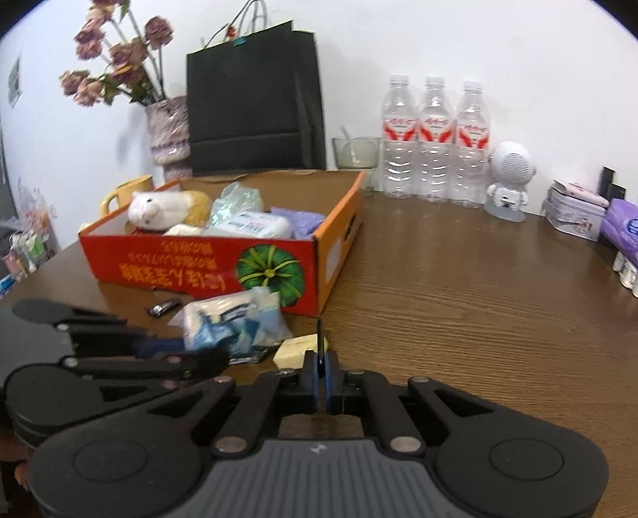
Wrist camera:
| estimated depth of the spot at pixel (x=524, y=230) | 384 mm |
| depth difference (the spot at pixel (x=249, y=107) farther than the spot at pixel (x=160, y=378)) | 305 mm |
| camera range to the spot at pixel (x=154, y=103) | 465 mm |
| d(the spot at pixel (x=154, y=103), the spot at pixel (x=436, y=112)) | 556 mm |
